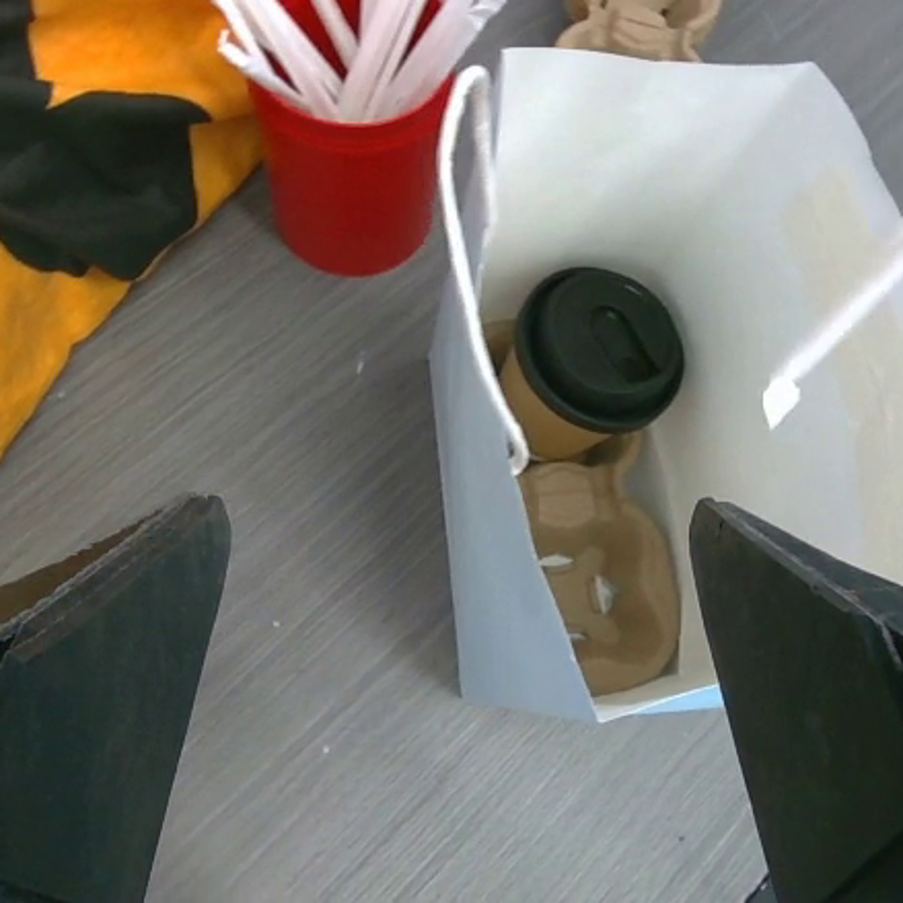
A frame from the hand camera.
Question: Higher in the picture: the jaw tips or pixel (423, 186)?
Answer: In the picture, pixel (423, 186) appears higher than the jaw tips.

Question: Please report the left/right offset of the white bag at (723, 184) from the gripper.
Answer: 10.8 cm to the right, more or less.

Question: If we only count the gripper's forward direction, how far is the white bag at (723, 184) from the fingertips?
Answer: The white bag at (723, 184) is 20.5 cm ahead.

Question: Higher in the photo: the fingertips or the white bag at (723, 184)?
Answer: The white bag at (723, 184) is higher in the photo.

